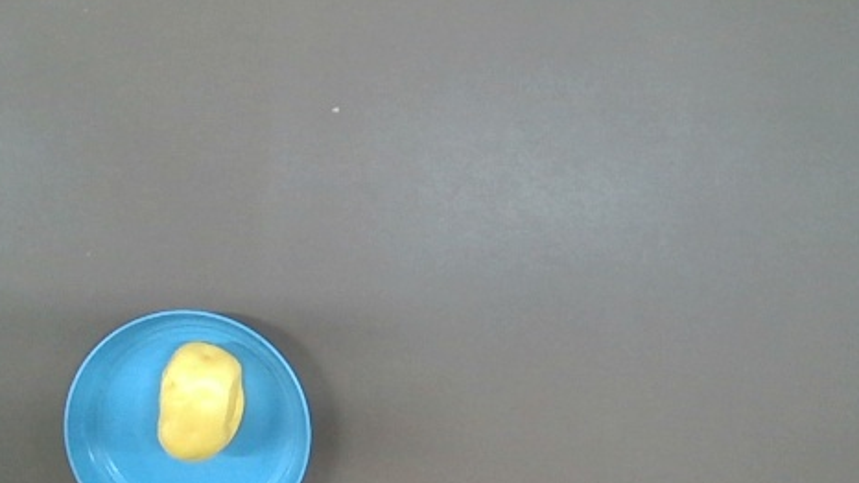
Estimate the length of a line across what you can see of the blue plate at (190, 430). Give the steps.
Real span ≈ 19.6 cm
Edge pixels: (65, 430), (310, 430)
Span in the image = 310 - 65 = 245 px
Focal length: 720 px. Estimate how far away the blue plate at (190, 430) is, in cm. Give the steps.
Distance = focal length * real span / span in the image = 720 * 19.6 / 245 = 57.6 cm
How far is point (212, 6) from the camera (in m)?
0.55
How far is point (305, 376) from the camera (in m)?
0.59
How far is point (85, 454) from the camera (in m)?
0.58
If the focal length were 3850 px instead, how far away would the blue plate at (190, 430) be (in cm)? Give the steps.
Distance = focal length * real span / span in the image = 3850 * 19.6 / 245 = 308.0 cm
